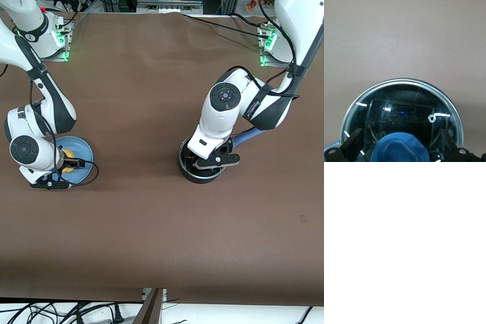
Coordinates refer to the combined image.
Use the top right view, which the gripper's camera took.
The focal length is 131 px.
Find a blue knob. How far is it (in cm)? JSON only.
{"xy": [400, 148], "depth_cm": 13.7}
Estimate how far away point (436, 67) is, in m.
0.264
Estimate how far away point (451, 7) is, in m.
0.258
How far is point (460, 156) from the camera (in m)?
0.098
